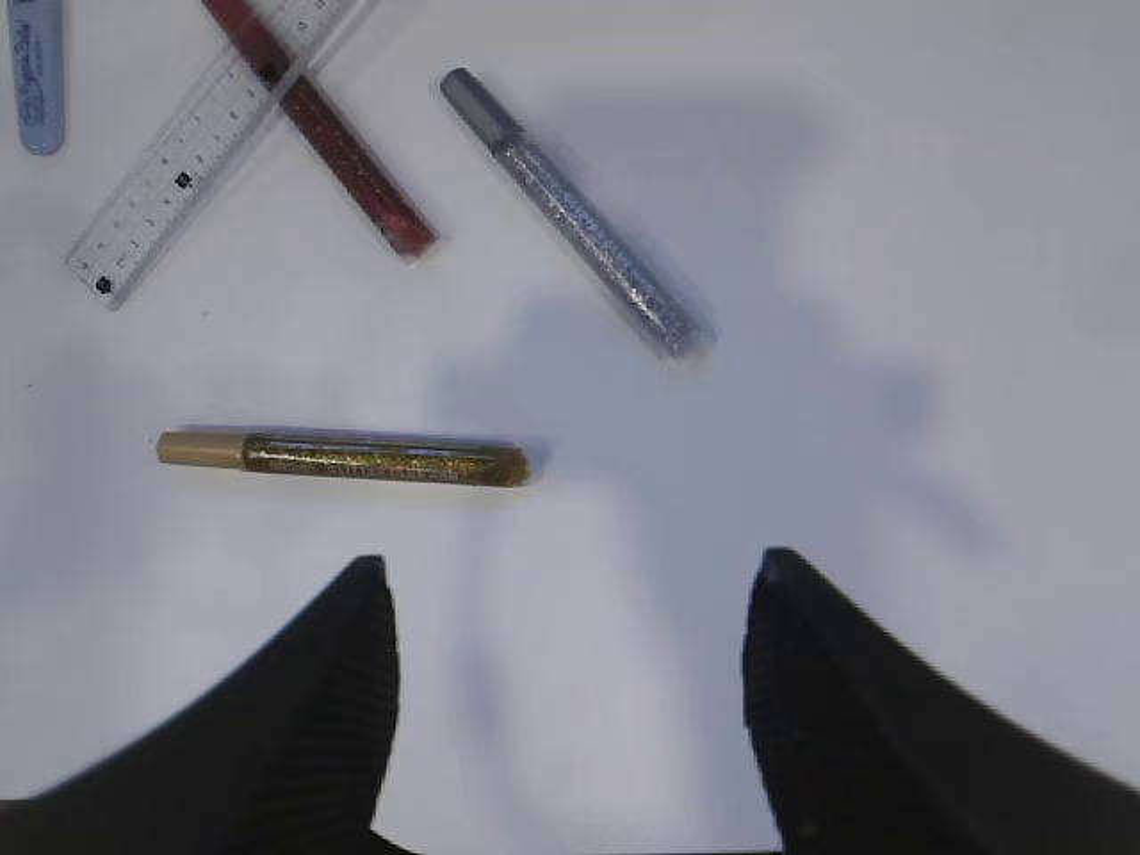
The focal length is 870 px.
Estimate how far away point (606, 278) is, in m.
0.295
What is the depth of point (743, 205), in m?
0.301
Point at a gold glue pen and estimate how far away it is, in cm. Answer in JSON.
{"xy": [339, 458], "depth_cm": 29.8}
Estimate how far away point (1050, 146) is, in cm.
29.0
